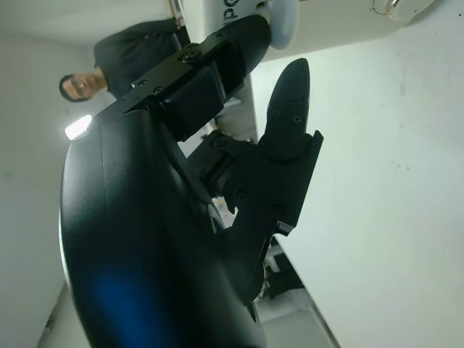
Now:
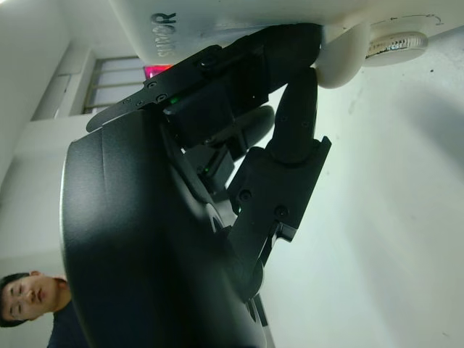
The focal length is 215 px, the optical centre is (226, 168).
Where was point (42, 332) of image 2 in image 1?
out of view
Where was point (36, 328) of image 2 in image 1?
out of view
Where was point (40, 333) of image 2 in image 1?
out of view
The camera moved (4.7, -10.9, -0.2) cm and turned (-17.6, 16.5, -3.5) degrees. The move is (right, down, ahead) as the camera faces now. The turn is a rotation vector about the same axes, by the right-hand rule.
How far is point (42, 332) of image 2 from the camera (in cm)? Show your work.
Match in image 1: out of view, so can't triangulate
Depth ≈ 146.9 cm
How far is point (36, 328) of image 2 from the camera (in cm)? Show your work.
Match in image 1: out of view, so can't triangulate
Depth ≈ 147.6 cm
